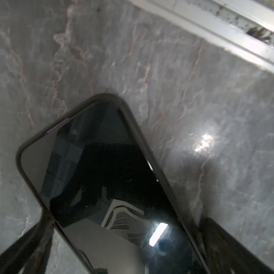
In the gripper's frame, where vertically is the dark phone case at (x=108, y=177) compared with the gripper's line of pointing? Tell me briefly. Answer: A correction of 2.7 cm up.
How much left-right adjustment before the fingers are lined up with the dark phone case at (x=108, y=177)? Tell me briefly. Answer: Best guess: 1.0 cm left.
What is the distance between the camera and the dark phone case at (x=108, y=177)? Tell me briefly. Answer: Estimated at 9.0 cm.
